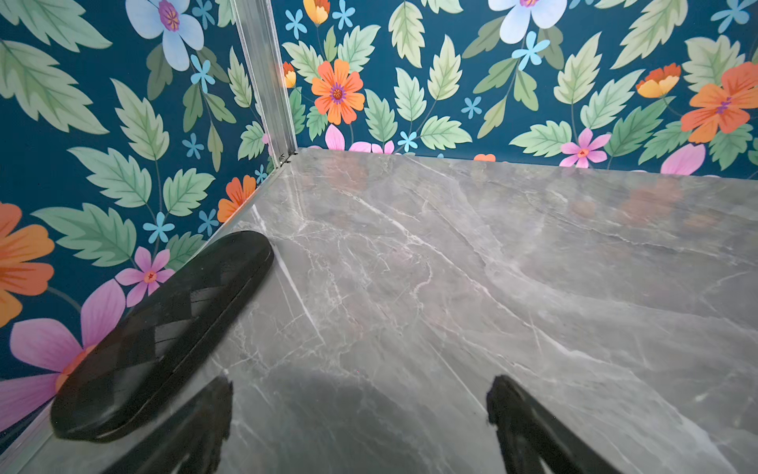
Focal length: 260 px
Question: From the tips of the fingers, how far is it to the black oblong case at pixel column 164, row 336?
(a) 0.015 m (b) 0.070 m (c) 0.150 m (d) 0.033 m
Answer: (c) 0.150 m

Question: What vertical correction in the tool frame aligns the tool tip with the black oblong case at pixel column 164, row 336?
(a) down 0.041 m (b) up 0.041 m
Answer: (a) down 0.041 m

